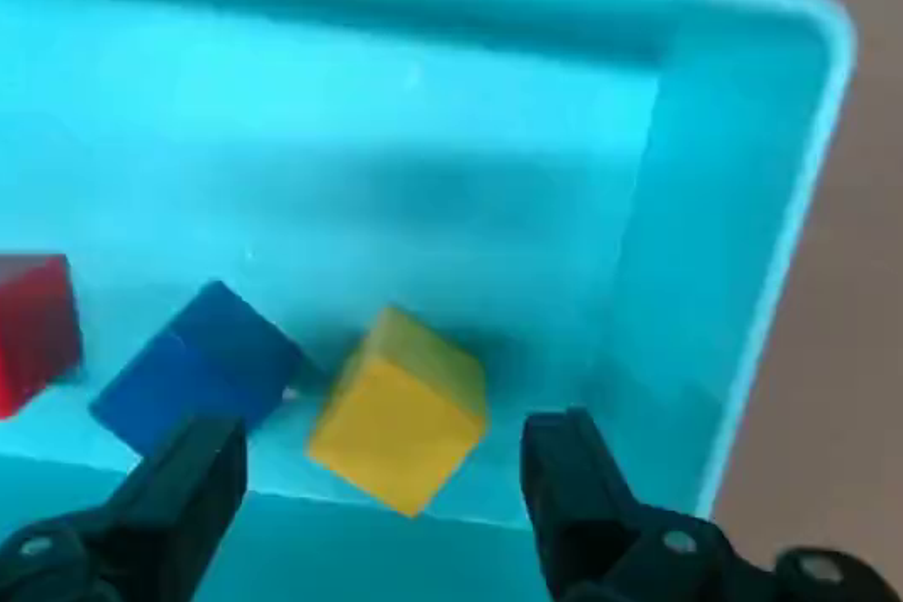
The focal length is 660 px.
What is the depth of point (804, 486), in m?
0.29
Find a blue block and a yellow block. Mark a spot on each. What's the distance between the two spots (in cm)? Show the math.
Blue block: at (218, 361), depth ~ 23.6 cm
Yellow block: at (403, 416), depth ~ 22.7 cm
Difference across the image ~ 6.9 cm
Depth difference = 23.6 - 22.7 = 0.9 cm
Total distance = sqrt(difference across the image**2 + depth difference**2) = sqrt(6.9**2 + 0.9**2) = 7.0 cm
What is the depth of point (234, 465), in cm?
12.8
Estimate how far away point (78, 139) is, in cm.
25.5
